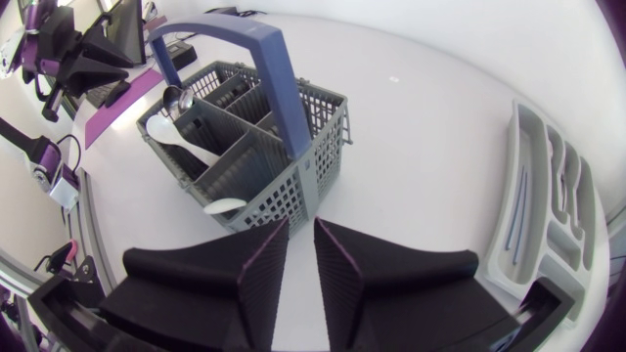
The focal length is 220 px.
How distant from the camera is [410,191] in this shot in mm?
261

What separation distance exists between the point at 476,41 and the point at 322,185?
0.60 meters

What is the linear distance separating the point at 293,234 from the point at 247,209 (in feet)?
0.38

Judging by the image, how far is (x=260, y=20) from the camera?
77.3cm

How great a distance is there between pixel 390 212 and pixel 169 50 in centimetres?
80.0

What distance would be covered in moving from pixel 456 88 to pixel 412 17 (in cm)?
28.4

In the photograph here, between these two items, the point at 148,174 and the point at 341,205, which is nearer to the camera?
the point at 341,205

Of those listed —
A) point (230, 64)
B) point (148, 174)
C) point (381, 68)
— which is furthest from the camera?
point (381, 68)

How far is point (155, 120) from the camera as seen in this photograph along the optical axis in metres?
0.20

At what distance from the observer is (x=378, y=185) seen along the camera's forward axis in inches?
10.72

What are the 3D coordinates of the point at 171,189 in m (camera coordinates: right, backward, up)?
(-0.207, -0.303, -0.038)

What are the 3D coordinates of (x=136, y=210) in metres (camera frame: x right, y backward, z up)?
(-0.276, -0.285, -0.076)

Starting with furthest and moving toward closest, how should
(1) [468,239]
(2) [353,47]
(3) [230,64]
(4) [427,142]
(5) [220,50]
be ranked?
(5) [220,50]
(2) [353,47]
(4) [427,142]
(3) [230,64]
(1) [468,239]

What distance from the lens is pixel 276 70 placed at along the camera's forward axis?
0.356 ft

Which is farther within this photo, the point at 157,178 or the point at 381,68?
the point at 381,68

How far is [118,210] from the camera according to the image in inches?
11.32

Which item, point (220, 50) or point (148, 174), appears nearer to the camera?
point (148, 174)

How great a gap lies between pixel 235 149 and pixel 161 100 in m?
0.16

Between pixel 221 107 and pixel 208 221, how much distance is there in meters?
0.15

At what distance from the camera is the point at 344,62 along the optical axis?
46.5 centimetres

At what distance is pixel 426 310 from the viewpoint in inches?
1.34

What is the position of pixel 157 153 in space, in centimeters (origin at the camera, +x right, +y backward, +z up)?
(-14.4, -18.6, 1.2)

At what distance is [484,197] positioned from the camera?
0.774 ft
